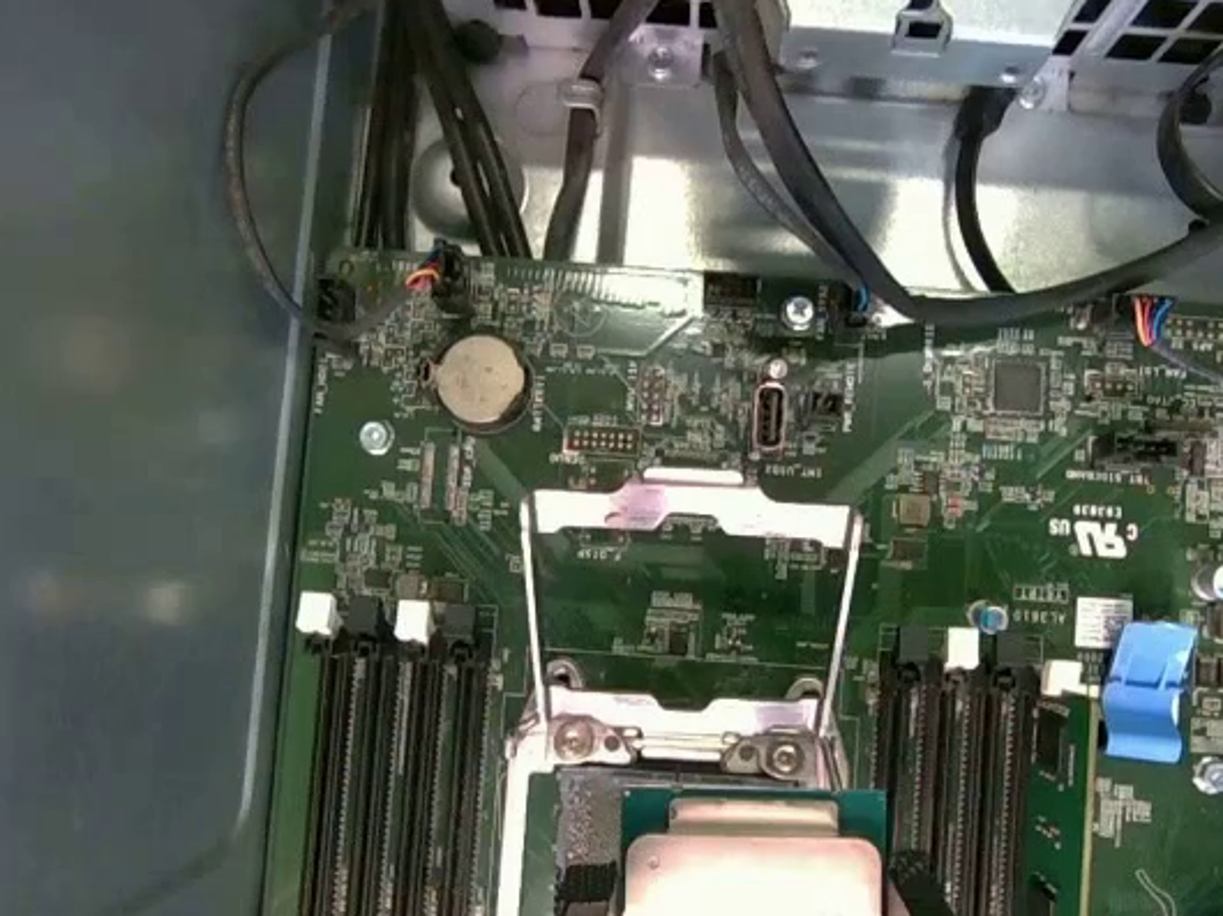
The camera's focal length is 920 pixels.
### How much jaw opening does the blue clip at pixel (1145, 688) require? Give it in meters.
About 0.018 m, judging by the image.

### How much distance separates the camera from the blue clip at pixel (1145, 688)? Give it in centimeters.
Somewhere near 20.3 cm.

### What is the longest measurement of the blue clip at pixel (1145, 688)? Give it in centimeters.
I'd guess 3.1 cm.

